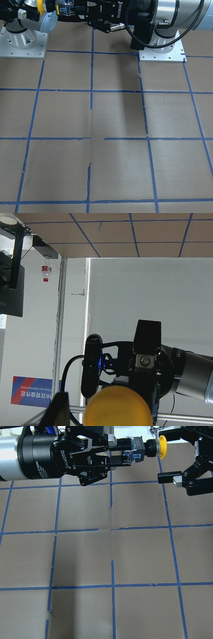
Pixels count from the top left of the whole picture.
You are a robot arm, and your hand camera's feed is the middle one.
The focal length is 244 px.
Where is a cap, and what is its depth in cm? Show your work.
Location: (118, 412)
Endpoints: (85, 409), (149, 409)
Size in pixels = 149 - 85 = 64 px
Actual size ~ 4.7 cm
Depth = focal length * actual size / size in pixels = 244 * 4.7 / 64 = 17.9 cm
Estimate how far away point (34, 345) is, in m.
2.652
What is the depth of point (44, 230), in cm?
114.2
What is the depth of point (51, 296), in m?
2.686
